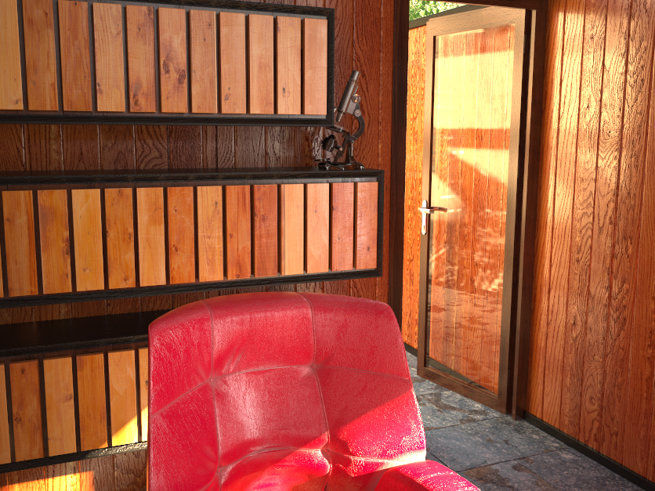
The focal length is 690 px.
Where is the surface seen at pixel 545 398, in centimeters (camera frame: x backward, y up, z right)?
(-316, -70, 99)

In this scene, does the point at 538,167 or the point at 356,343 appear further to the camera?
the point at 538,167

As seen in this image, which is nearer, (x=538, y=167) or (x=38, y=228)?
(x=38, y=228)

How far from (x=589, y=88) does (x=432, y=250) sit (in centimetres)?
122

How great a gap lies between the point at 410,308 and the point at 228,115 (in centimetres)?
232

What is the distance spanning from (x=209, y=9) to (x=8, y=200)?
2.75 feet

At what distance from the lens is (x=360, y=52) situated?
2.70 metres

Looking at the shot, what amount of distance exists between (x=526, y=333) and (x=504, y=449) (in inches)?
21.7

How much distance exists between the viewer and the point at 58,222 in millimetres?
2058

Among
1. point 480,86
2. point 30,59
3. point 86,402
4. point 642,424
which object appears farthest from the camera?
point 480,86

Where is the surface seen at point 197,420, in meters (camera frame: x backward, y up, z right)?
(-1.44, -0.36, -0.27)

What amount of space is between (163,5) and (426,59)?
1816 mm

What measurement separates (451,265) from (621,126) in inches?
46.5

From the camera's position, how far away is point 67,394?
2.15 meters

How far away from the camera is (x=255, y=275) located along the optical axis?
233cm

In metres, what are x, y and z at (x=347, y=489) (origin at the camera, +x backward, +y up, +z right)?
(-1.60, -0.56, 0.05)

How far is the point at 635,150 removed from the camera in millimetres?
2612

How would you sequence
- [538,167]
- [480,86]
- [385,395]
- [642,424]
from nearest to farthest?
[385,395] < [642,424] < [538,167] < [480,86]

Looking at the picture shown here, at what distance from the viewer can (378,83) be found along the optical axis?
9.01ft

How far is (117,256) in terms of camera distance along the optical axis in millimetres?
2140

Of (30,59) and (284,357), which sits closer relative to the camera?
(284,357)

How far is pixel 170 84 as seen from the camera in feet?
6.97

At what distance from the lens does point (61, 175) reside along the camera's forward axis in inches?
81.8
